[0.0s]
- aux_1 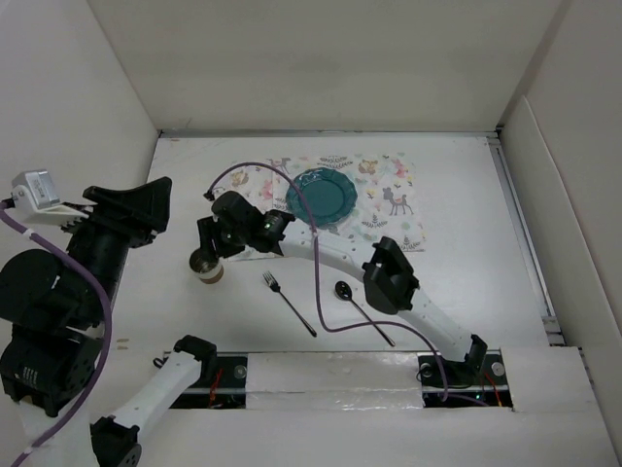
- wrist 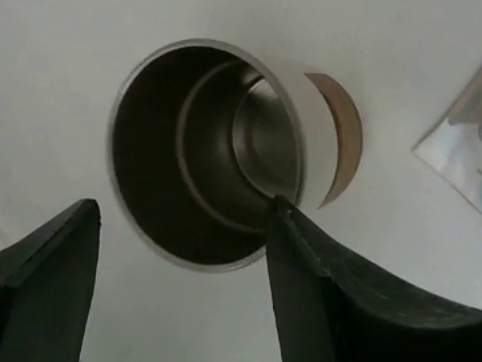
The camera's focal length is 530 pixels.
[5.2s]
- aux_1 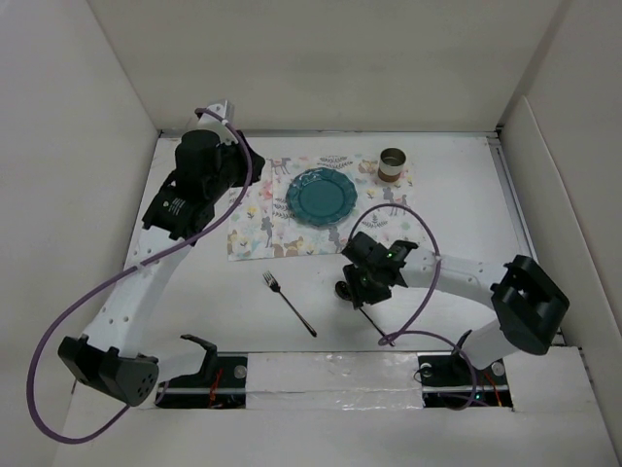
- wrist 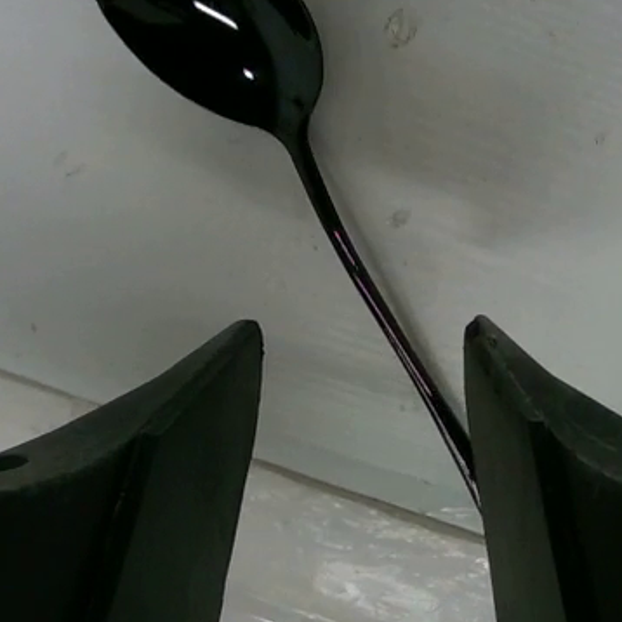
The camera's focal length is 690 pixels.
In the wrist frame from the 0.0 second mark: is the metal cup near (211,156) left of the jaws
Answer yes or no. no
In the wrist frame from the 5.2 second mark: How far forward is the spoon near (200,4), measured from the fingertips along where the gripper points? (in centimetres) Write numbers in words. three centimetres
